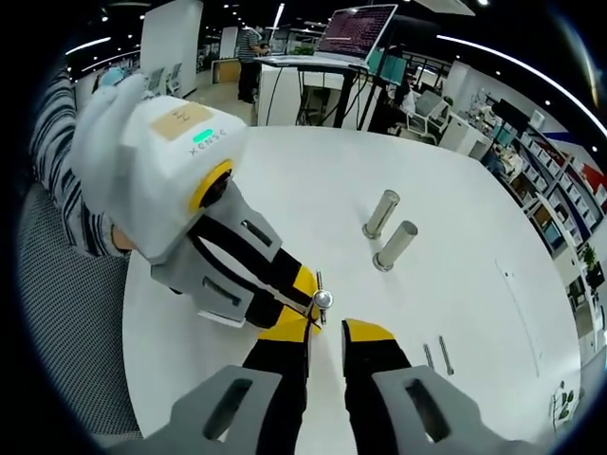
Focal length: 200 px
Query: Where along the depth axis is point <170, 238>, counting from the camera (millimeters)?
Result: Close to 69 millimeters.
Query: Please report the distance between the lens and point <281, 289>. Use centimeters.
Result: Close to 14.2 centimeters.
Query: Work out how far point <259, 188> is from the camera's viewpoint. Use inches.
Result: Maybe 10.6 inches.
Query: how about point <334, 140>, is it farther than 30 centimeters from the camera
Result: yes
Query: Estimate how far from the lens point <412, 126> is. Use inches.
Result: That's 77.6 inches.
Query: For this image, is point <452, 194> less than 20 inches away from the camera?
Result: yes
